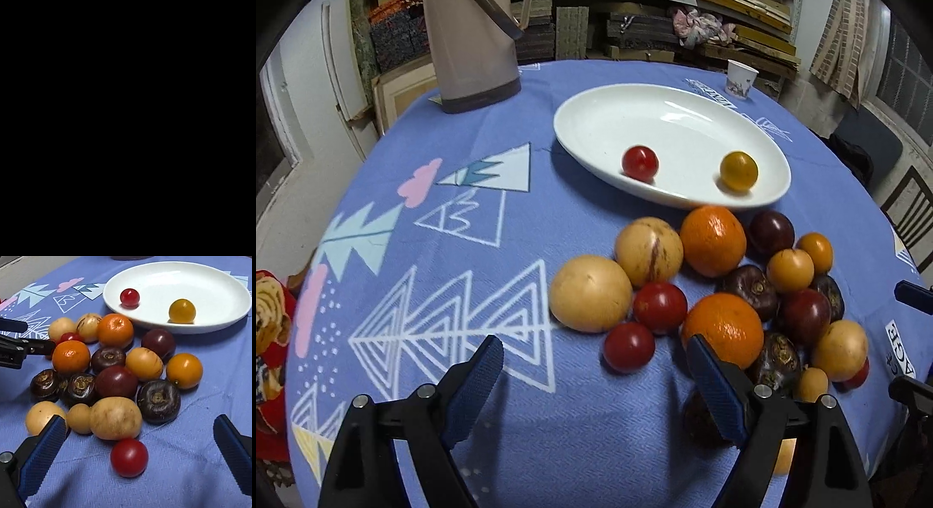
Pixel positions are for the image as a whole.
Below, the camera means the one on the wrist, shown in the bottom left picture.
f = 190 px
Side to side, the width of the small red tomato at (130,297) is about 3.2cm.
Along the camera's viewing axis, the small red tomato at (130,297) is 29.7cm out.
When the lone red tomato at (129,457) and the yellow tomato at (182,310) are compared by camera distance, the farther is the yellow tomato.
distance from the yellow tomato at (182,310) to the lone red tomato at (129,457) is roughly 19.3cm
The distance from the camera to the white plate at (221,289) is 34.0cm.
